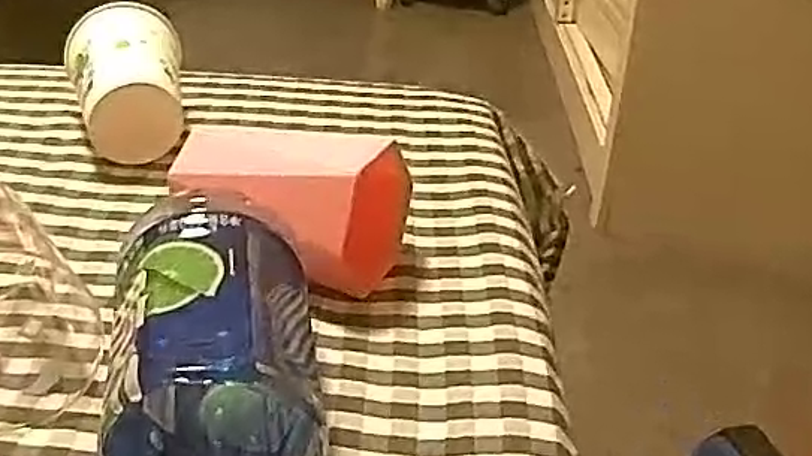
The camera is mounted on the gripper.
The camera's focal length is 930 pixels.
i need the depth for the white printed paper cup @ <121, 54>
49.2 cm.
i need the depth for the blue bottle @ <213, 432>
25.1 cm.
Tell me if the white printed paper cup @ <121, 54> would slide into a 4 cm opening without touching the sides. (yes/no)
No.
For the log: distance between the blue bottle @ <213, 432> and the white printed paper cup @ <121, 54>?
28.5 cm.
